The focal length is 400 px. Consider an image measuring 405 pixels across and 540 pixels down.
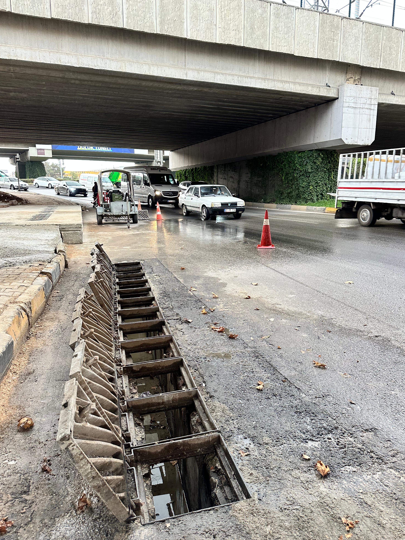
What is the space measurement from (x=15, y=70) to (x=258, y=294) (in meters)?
16.8

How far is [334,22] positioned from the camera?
20.6 m

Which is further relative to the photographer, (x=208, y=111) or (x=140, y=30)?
(x=208, y=111)

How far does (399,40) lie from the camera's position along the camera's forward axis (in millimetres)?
21829

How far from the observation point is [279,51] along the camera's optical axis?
19.8 m

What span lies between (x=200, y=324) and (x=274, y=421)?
2182 millimetres

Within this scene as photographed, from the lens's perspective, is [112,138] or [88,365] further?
[112,138]

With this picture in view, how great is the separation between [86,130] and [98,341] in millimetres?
33713

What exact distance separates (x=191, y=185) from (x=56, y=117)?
43.7ft

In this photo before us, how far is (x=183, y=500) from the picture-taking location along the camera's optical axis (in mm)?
2920

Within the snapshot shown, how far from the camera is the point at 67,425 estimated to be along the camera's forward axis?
73.8 inches

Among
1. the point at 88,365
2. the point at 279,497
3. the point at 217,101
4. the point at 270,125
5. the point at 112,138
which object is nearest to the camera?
the point at 279,497

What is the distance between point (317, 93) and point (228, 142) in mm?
14581

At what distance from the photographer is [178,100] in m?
22.7

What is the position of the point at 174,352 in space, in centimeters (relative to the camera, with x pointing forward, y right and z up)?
(389, -28, -80)

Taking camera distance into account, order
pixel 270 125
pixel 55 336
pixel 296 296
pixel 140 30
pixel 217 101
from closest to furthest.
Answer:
pixel 55 336 → pixel 296 296 → pixel 140 30 → pixel 217 101 → pixel 270 125

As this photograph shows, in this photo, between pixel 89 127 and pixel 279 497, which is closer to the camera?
pixel 279 497

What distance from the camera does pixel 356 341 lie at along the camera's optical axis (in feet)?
14.4

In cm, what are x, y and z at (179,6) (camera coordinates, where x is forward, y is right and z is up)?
(1754, -98, 1147)

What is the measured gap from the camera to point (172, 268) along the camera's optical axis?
836 cm

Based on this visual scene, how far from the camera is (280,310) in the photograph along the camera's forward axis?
549cm

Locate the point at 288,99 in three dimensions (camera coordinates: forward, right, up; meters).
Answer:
(22.76, 4.86, 9.68)

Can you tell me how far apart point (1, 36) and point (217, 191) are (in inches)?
425
